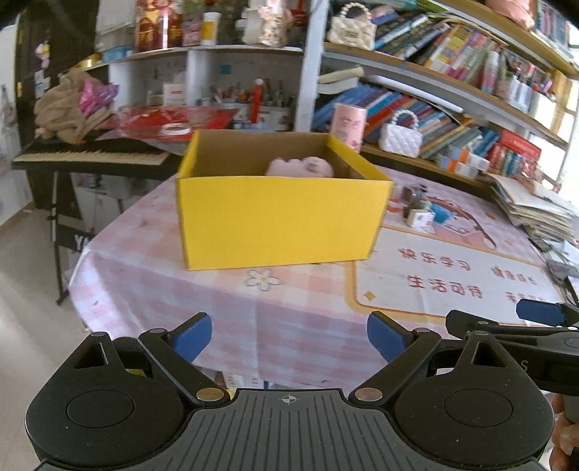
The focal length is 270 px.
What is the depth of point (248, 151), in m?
0.438
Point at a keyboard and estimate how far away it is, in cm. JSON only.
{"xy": [91, 156], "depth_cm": 58.1}
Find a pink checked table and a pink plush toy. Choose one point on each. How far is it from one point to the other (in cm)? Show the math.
Pink checked table: at (308, 308), depth ~ 28.6 cm
Pink plush toy: at (299, 167), depth ~ 39.7 cm
Difference in the image plane ~ 18.7 cm
Depth difference = 39.7 - 28.6 = 11.1 cm
Total distance = sqrt(difference in the image plane**2 + depth difference**2) = sqrt(18.7**2 + 11.1**2) = 21.7 cm
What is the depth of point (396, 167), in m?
0.761
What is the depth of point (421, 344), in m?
0.083
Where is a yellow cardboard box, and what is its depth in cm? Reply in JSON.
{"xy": [279, 214], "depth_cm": 28.6}
